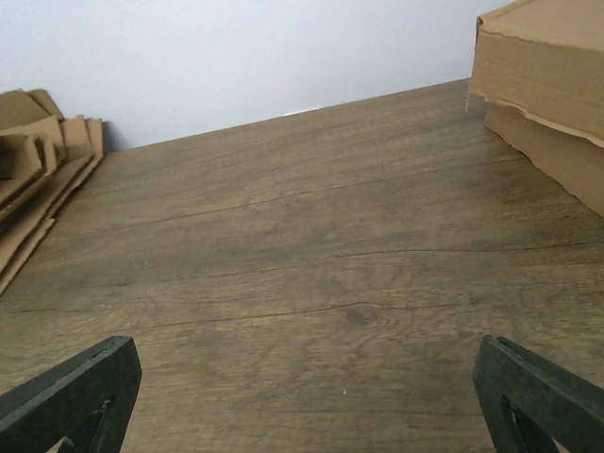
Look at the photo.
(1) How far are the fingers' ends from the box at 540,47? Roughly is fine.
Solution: approximately 0.24 m
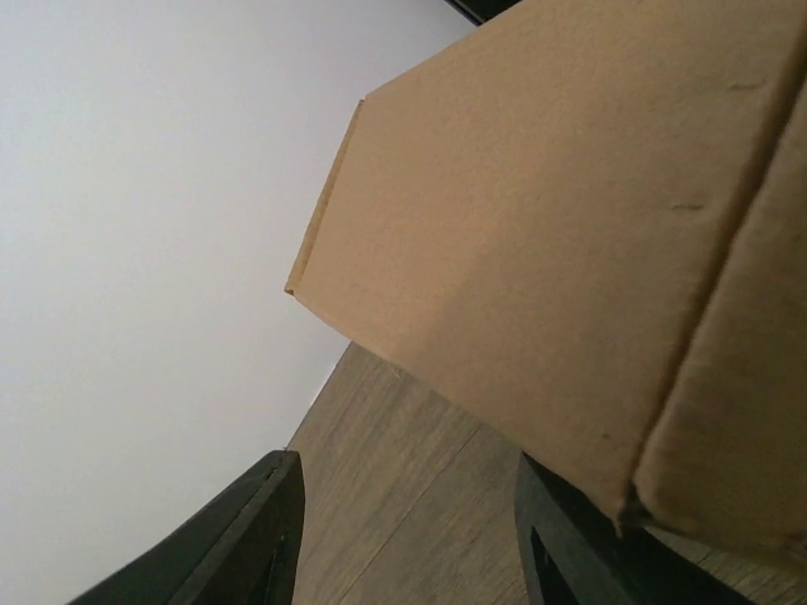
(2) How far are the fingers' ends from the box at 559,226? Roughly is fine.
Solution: approximately 0.05 m
